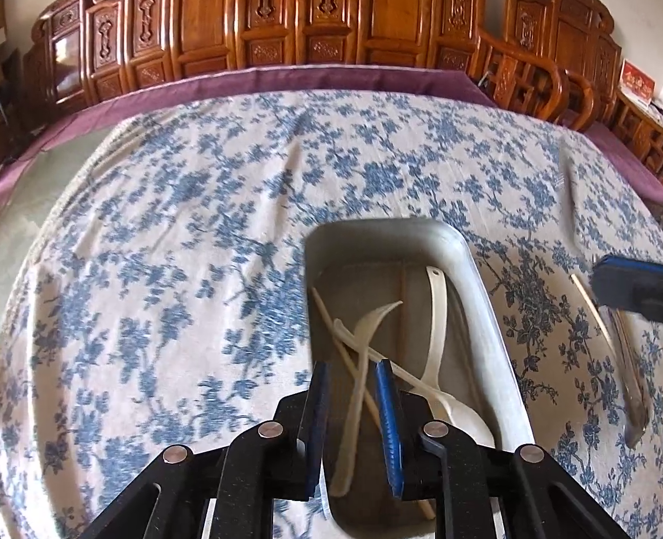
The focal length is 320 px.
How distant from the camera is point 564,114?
65.6 centimetres

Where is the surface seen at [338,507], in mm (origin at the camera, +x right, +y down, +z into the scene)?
(2, 149, 157)

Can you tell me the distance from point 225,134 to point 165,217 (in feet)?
0.582

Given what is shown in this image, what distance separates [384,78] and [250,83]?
0.419 meters

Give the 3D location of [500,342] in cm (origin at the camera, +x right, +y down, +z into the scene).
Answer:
(10.6, 4.5, 17.3)

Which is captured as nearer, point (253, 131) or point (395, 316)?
point (395, 316)

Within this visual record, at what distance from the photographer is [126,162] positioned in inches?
15.47

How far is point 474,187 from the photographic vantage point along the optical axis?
1.156 ft

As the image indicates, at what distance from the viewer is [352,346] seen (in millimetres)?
215

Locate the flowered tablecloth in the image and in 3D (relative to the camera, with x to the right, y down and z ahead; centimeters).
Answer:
(160, 271), at (-16.4, -0.1, 27.0)

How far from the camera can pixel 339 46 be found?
94.4 cm

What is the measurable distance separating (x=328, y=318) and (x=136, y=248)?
0.721 feet

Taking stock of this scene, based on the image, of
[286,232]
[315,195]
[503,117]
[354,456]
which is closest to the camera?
[354,456]

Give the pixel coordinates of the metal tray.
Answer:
[483,303]

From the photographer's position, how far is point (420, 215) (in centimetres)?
31.6

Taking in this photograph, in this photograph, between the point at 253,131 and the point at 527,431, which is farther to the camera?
the point at 253,131

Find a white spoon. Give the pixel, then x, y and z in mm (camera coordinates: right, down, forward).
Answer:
(436, 332), at (74, 44, 210)

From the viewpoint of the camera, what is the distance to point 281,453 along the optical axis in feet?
0.230

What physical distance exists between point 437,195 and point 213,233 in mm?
245

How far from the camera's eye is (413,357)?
22.3 cm

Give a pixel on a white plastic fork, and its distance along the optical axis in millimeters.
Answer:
(357, 394), 199 millimeters
